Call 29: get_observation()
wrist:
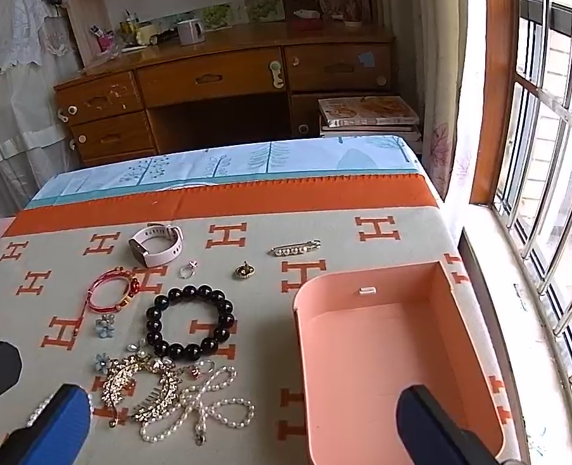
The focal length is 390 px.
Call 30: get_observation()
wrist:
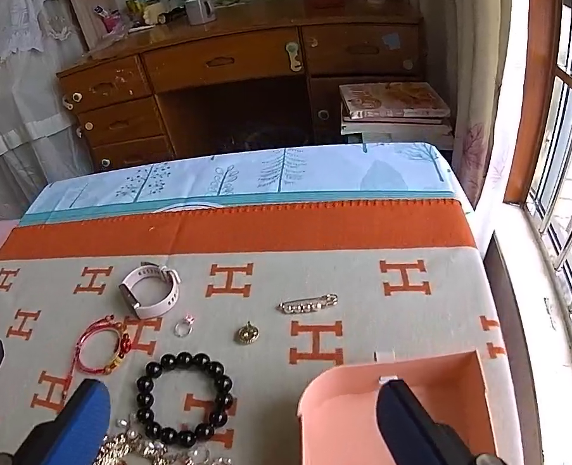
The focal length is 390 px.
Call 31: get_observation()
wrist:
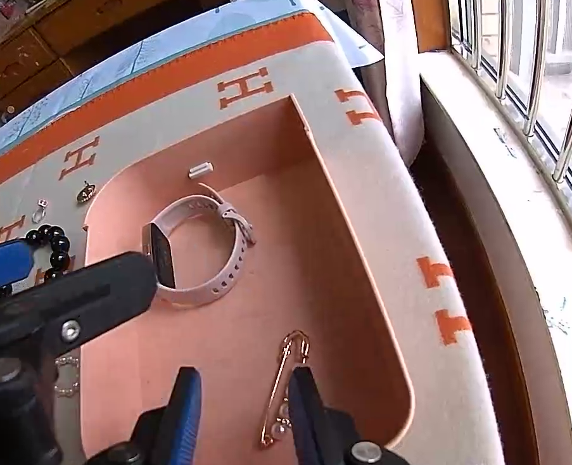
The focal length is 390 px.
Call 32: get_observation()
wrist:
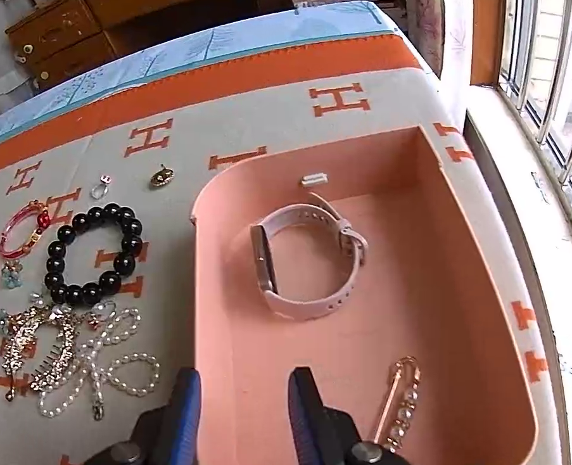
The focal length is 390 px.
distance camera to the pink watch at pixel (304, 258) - 0.221 meters
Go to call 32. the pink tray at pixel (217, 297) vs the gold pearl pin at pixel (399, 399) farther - the pink tray
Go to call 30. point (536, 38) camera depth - 0.636 meters
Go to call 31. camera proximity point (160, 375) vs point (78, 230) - point (160, 375)
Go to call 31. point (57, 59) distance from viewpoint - 1.021 meters
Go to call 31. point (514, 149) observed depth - 0.639 meters
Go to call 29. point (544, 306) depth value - 0.722 meters
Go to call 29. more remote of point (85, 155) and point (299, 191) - point (85, 155)
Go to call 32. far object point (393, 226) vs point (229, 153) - point (229, 153)
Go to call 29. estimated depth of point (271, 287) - 0.383 meters
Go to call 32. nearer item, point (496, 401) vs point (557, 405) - point (496, 401)
